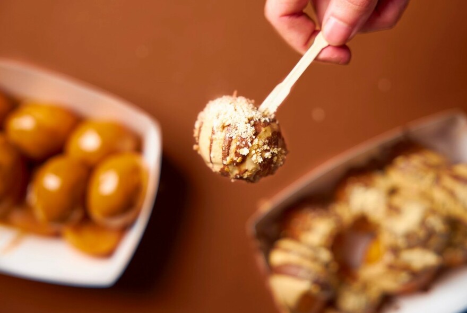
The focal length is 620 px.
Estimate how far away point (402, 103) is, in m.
0.389
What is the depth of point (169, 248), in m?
0.380
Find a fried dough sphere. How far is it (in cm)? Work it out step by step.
Position in the image: (117, 190)
Edges: (104, 225), (131, 152)
Size in pixels = √((131 − 104)² + (225 − 152)²) = 78 px
Physical size ≈ 4.5 cm
Depth = focal length × physical size ÷ size in pixels = 620 × 4.5 ÷ 78 = 35.8 cm
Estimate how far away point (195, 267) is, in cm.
38.1
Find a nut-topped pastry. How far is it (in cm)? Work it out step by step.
Position in the image: (238, 139)
Edges: (200, 113), (278, 166)
Size in pixels = √((278 − 200)² + (166 − 113)²) = 94 px
Physical size ≈ 3.8 cm
Depth = focal length × physical size ÷ size in pixels = 620 × 3.8 ÷ 94 = 25.1 cm
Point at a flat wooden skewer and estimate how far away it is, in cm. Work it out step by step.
Position in the image: (292, 77)
Edges: (264, 112), (323, 36)
Size in pixels = √((323 − 264)² + (112 − 36)²) = 96 px
Physical size ≈ 4.1 cm
Depth = focal length × physical size ÷ size in pixels = 620 × 4.1 ÷ 96 = 26.5 cm
